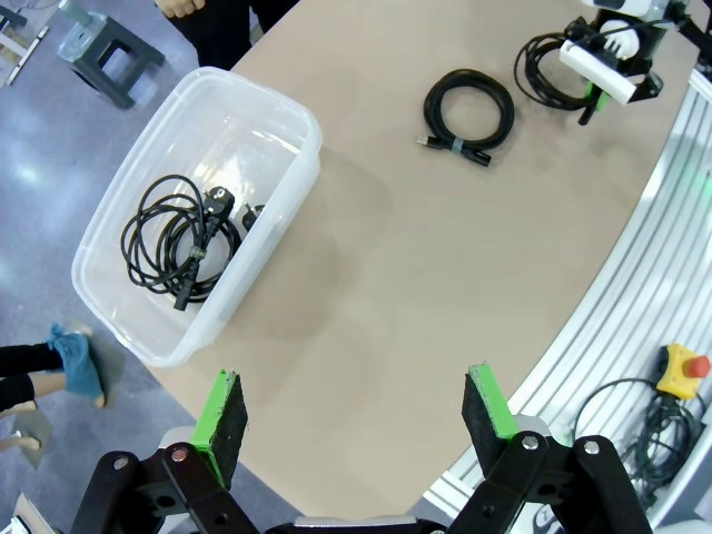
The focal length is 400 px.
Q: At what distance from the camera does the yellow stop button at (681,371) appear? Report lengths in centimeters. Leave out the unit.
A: 49
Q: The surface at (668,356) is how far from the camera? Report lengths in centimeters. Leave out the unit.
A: 53
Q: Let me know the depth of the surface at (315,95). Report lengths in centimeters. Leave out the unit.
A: 53
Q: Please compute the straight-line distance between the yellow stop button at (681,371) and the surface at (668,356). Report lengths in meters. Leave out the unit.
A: 0.05
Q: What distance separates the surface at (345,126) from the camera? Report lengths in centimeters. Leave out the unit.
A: 52
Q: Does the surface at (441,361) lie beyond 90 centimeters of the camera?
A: no
